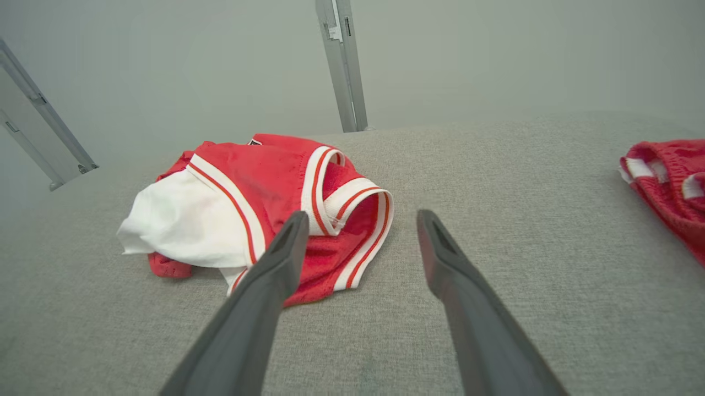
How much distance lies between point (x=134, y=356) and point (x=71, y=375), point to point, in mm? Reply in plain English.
The distance is about 53 mm.

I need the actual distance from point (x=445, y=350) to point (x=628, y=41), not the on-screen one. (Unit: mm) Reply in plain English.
Looks like 762 mm.

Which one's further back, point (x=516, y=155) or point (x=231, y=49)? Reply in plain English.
Point (x=231, y=49), by depth.

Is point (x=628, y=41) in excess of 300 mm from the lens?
yes

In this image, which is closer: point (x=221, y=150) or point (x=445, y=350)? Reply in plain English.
The nearer one is point (x=445, y=350).

